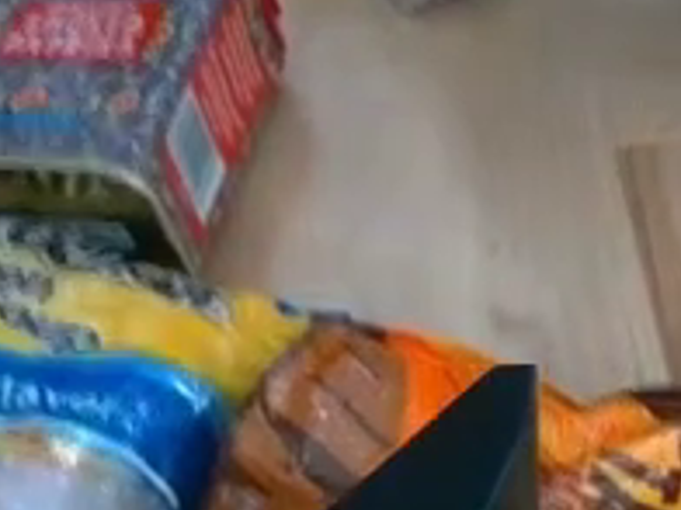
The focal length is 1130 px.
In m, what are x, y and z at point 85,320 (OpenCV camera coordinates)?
(-0.047, 0.013, 0.233)

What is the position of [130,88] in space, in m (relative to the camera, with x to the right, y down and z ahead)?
(-0.044, -0.037, 0.261)

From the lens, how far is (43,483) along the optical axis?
20.5cm

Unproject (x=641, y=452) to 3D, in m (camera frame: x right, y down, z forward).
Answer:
(0.060, 0.039, 0.218)

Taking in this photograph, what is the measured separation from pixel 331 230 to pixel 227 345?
0.06 m

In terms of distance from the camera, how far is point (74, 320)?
23.3cm

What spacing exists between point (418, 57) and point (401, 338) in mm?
109

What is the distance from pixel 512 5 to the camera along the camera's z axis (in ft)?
1.06

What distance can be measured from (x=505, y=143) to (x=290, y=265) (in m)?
0.06

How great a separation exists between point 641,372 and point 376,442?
0.218 feet

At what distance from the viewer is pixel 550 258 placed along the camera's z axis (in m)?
0.26

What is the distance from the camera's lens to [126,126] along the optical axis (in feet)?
0.82

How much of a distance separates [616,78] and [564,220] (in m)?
0.05

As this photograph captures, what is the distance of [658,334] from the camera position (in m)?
0.25

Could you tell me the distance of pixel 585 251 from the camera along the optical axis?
264 millimetres

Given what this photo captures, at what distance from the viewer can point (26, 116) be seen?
0.850ft

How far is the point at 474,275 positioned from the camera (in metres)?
0.27
